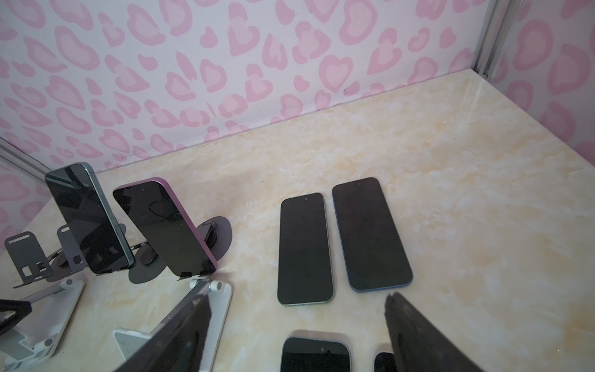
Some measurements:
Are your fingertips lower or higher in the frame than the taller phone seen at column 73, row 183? In the frame, the fingertips appear lower than the taller phone seen at column 73, row 183.
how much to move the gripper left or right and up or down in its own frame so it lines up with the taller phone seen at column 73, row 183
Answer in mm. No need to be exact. It's 289 mm to the left and 31 mm down in the gripper's frame.
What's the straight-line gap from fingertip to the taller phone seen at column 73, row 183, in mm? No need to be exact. Approximately 345 mm.
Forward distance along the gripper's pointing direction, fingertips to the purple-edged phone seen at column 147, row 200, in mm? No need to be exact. It's 148 mm.
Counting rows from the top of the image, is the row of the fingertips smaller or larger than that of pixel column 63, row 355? The row number is smaller for the fingertips.
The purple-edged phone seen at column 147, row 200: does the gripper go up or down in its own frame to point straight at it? It's down in the gripper's frame.
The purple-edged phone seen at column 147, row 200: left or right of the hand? I'm going with left.
